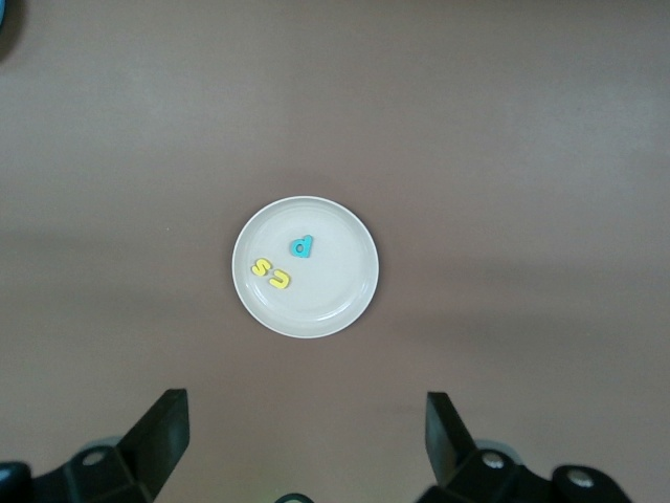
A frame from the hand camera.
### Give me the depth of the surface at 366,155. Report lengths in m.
0.540 m.

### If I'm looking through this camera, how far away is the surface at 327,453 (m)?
0.638 m.

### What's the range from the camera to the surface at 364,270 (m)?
0.562 m.

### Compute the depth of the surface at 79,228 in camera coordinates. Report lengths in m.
0.571 m.

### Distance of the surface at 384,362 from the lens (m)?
0.603 m.

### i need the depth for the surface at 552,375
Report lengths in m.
0.600 m.

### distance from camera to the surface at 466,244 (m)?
0.563 m.

